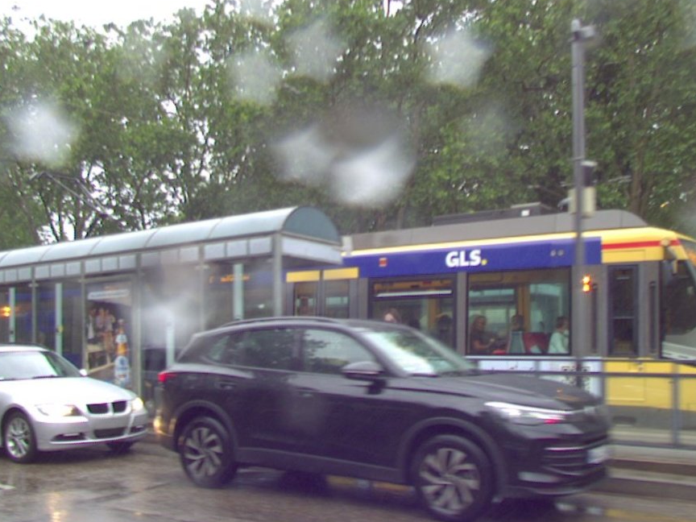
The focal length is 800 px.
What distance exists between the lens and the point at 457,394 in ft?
20.8

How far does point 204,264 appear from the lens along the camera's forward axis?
38.5 ft

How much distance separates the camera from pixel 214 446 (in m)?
7.62

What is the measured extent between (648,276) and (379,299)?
408cm

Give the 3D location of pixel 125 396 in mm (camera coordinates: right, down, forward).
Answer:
(-2866, 1700, 10088)

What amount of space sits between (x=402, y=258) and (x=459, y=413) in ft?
23.0

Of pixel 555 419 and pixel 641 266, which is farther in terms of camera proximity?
pixel 641 266

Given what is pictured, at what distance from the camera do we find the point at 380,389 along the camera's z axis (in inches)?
262

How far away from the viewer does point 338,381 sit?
22.2 ft

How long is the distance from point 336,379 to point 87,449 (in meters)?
4.16

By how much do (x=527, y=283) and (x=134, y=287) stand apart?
22.5 ft

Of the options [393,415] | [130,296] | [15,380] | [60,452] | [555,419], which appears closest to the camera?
[555,419]

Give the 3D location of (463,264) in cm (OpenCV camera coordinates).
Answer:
(177, 7, 1253)

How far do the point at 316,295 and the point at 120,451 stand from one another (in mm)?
5455

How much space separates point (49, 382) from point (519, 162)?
73.1 feet

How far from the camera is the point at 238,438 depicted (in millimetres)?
7448

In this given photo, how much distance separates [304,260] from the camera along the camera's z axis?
12771 millimetres

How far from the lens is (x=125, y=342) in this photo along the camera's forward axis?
12.5 m

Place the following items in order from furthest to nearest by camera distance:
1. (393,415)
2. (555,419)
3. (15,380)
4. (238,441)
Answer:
(15,380) → (238,441) → (393,415) → (555,419)

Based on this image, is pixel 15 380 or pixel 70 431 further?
pixel 15 380

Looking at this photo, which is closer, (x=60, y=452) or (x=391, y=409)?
(x=391, y=409)

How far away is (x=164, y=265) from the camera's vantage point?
12132 millimetres

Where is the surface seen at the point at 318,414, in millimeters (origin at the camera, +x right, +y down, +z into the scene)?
(-253, 1287, 6852)
